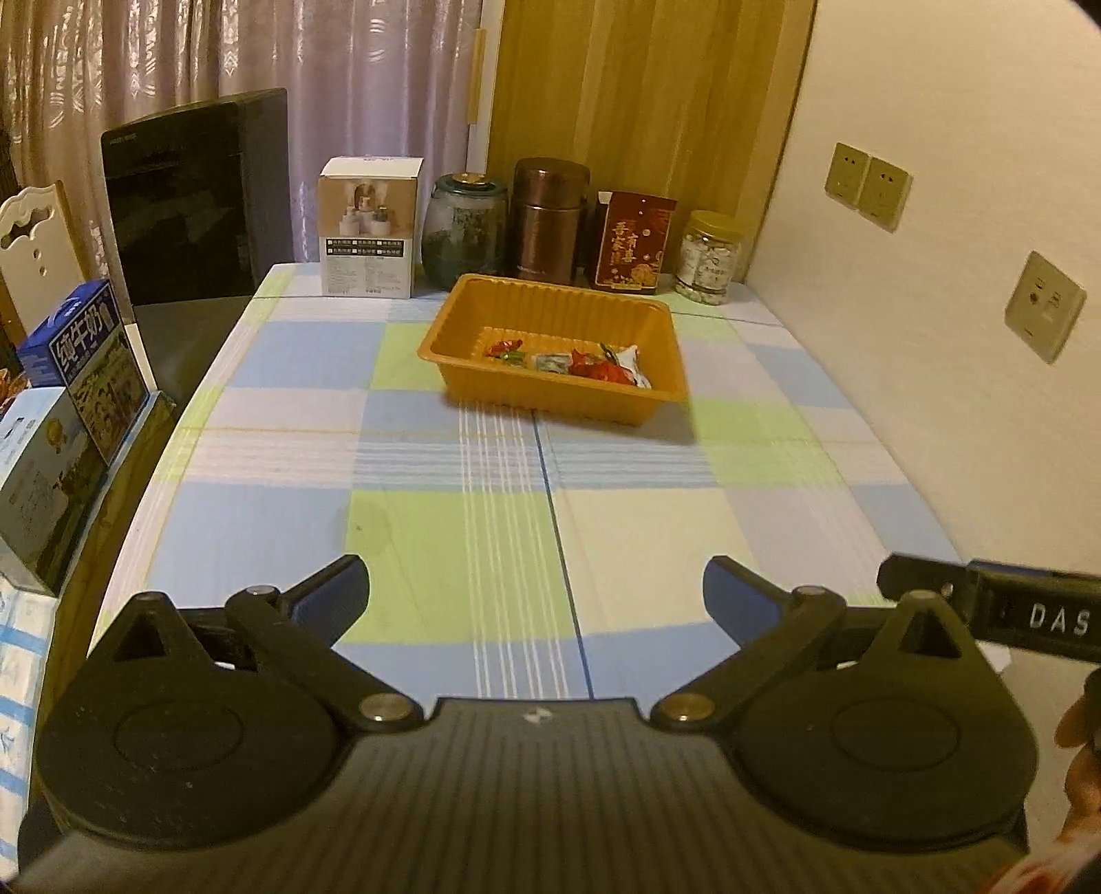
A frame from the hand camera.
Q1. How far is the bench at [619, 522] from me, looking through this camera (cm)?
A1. 45.1

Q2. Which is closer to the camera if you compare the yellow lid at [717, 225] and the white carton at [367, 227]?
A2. white carton

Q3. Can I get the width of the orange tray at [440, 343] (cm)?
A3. 27.6

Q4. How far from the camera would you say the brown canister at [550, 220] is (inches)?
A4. 27.4

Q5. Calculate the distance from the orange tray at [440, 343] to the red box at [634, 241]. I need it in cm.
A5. 37.6

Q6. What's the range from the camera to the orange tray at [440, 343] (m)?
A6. 0.541

